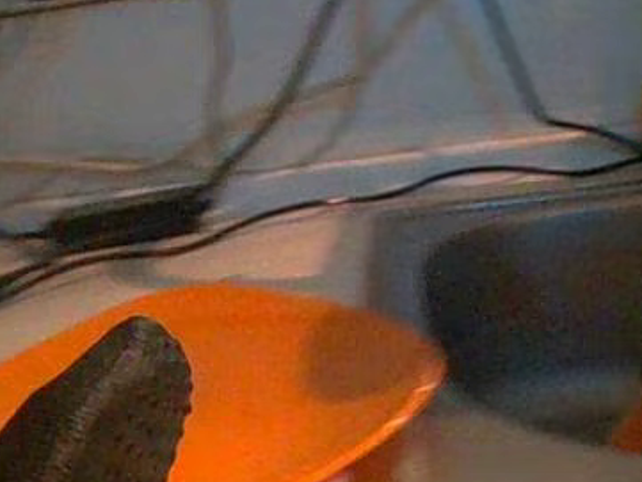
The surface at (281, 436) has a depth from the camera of 11 inches.
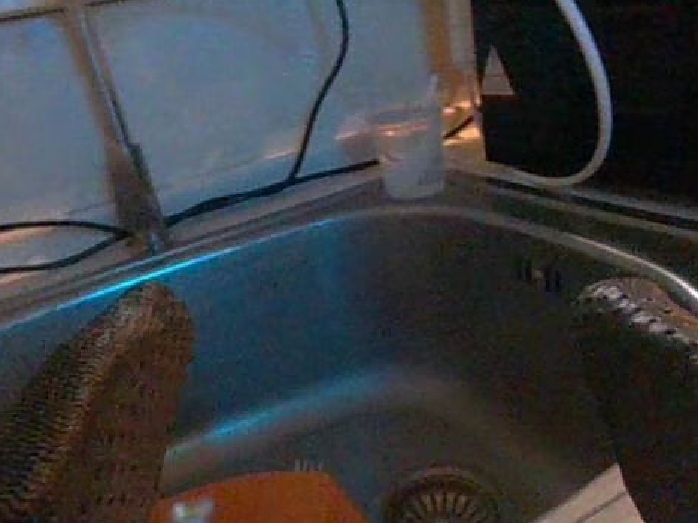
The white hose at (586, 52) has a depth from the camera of 13 inches.
